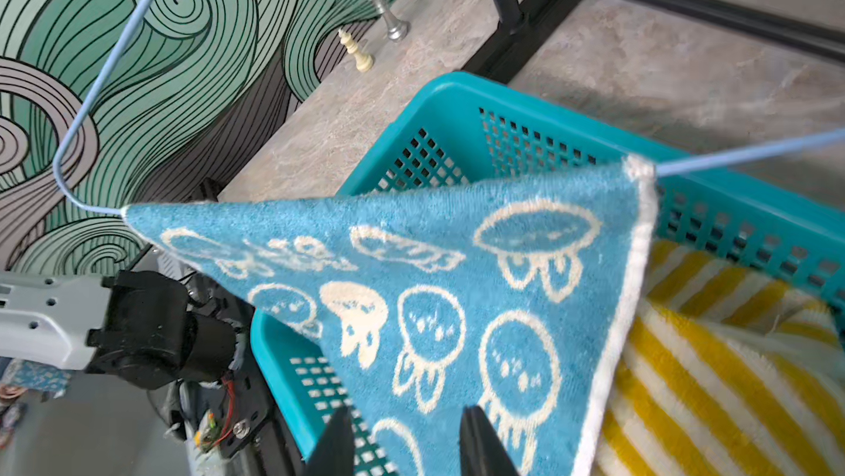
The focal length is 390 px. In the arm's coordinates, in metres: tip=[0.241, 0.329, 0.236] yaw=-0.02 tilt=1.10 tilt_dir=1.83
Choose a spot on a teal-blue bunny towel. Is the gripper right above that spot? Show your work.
Teal-blue bunny towel: at (462, 296)
Going straight down, the gripper lands at: (564, 459)
Gap right in the picture ~ -0.016 m
Gap up in the picture ~ 0.066 m
Picture right, in the arm's axes = (cos(yaw), sin(yaw)) = (cos(-0.02), sin(-0.02)) = (1.000, -0.020)
Picture up, in the arm's axes = (-sin(yaw), cos(yaw)) = (0.020, 1.000)
Move = gap right * picture right + gap up * picture up = -0.016 * (1.000, -0.020) + 0.066 * (0.020, 1.000) = (-0.015, 0.066) m
New position = tip + move = (0.241, 0.329) + (-0.015, 0.066) = (0.226, 0.395) m
Length of the move = sqrt((-0.015)**2 + 0.066**2) = 0.068 m
Lined up (within 0.02 m)? 0.068 >= 0.02, so no
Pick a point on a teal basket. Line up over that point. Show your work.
Teal basket: at (469, 132)
Going straight down, the gripper lands at: (564, 459)
Gap right in the picture ~ -0.022 m
Gap up in the picture ~ 0.228 m
Picture right, in the arm's axes = (cos(yaw), sin(yaw)) = (cos(-0.02), sin(-0.02)) = (1.000, -0.020)
Picture up, in the arm's axes = (-sin(yaw), cos(yaw)) = (0.020, 1.000)
Move = gap right * picture right + gap up * picture up = -0.022 * (1.000, -0.020) + 0.228 * (0.020, 1.000) = (-0.017, 0.228) m
New position = tip + move = (0.241, 0.329) + (-0.017, 0.228) = (0.224, 0.557) m
Length of the move = sqrt((-0.017)**2 + 0.228**2) = 0.229 m
Lined up already (within 0.02 m)? 0.229 >= 0.02, so no
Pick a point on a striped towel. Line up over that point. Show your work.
Striped towel: at (731, 447)
Going straight down, the gripper lands at: (564, 459)
Gap right in the picture ~ 0.078 m
Gap up in the picture ~ 0.001 m
Picture right, in the arm's axes = (cos(yaw), sin(yaw)) = (cos(-0.02), sin(-0.02)) = (1.000, -0.020)
Picture up, in the arm's axes = (-sin(yaw), cos(yaw)) = (0.020, 1.000)
Move = gap right * picture right + gap up * picture up = 0.078 * (1.000, -0.020) + 0.001 * (0.020, 1.000) = (0.078, -0.001) m
New position = tip + move = (0.241, 0.329) + (0.078, -0.001) = (0.319, 0.328) m
Length of the move = sqrt(0.078**2 + (-0.001)**2) = 0.078 m
Lined up already (within 0.02 m)? 0.078 >= 0.02, so no
